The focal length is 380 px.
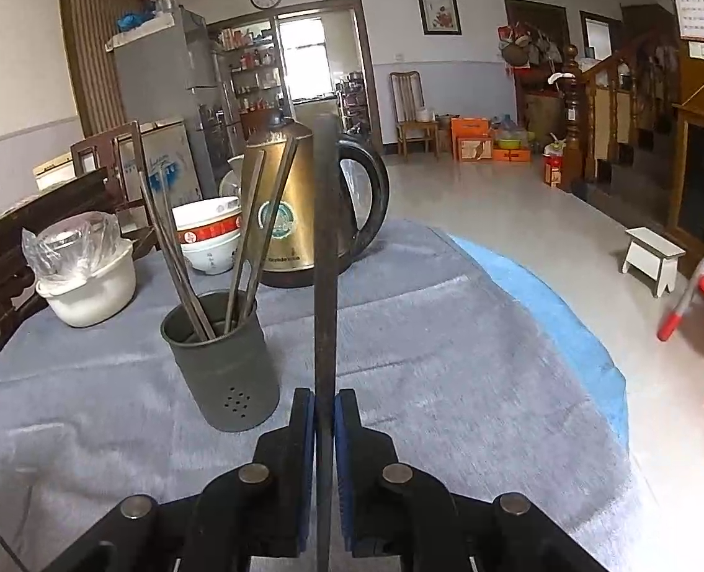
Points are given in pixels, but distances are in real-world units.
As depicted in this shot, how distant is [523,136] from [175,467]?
458.9 cm

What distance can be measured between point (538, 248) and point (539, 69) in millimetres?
3666

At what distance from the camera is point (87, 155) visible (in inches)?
53.86

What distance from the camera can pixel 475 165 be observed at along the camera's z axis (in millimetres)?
3657

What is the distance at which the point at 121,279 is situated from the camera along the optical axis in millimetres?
511

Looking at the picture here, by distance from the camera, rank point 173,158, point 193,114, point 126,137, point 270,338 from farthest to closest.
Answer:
point 193,114 → point 173,158 → point 126,137 → point 270,338

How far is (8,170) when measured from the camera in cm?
128.5

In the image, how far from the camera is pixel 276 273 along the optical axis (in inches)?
20.18

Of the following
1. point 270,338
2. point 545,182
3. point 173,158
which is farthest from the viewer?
point 545,182

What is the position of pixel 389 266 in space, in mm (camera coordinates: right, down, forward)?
(53, -27, 545)

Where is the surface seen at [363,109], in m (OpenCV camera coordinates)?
(0.175, -2.249, 4.496)

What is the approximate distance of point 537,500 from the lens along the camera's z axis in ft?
0.696

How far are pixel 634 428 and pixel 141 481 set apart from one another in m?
1.215

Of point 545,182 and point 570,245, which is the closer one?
point 570,245

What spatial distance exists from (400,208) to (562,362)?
97.53 inches

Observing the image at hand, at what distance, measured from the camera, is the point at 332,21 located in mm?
3845

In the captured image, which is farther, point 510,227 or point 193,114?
point 193,114

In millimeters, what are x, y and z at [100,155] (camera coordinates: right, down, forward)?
(-1116, -607, 1375)

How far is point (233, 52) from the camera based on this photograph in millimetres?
3836

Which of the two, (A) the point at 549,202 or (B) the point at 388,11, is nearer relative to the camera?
(A) the point at 549,202

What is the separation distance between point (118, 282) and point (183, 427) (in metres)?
0.311

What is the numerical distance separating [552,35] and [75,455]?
5.834 m

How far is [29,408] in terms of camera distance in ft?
1.078
